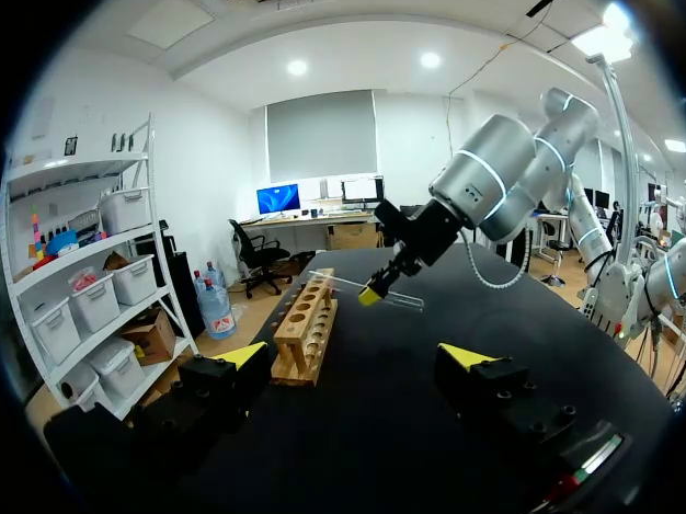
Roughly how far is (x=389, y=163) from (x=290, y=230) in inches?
62.35

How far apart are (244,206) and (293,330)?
10.443ft

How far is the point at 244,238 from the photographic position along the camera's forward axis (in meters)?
2.179

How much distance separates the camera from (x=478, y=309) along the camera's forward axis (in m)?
0.405

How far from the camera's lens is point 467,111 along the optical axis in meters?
2.374

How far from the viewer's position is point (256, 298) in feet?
7.700

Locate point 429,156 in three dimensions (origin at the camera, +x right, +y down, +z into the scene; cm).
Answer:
(110.5, -131.9, 265.3)

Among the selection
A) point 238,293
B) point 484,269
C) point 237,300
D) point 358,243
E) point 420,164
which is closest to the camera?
point 484,269

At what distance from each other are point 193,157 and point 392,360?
266.2 cm

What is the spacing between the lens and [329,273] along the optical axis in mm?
449

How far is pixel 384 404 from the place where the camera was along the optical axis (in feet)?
0.754

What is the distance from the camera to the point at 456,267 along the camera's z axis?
0.645m

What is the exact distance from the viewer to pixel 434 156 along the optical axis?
2.640 metres

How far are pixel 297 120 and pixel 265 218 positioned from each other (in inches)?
56.51

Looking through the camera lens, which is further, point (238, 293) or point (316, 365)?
point (238, 293)

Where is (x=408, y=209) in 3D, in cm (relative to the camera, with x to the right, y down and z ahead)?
(72.0, -52.6, 245.9)

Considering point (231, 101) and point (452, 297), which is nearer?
point (452, 297)

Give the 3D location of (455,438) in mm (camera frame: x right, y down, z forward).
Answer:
(114, 187, 161)

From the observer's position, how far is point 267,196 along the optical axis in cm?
297.9

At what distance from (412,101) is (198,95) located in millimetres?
2648

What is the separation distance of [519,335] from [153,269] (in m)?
1.922

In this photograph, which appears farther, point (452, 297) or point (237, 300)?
point (237, 300)

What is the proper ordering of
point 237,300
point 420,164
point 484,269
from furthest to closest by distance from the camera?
point 420,164 → point 237,300 → point 484,269
